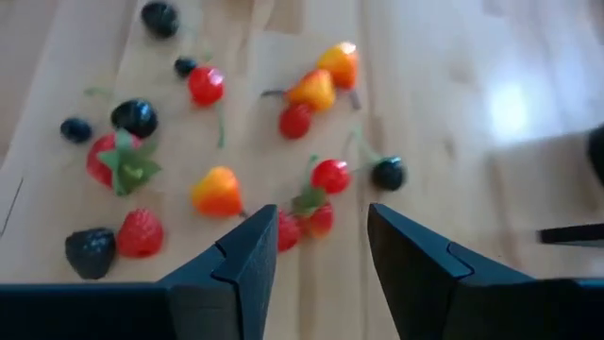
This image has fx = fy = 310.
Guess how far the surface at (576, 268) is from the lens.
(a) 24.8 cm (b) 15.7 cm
(a) 24.8 cm
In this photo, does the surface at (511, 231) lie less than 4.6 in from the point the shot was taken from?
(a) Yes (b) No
(b) No
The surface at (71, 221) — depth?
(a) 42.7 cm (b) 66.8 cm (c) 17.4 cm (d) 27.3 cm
(c) 17.4 cm
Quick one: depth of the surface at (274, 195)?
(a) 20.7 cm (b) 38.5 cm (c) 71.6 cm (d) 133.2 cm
(a) 20.7 cm
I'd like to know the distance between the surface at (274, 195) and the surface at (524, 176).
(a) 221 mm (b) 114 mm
(a) 221 mm
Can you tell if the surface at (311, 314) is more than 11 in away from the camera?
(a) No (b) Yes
(a) No
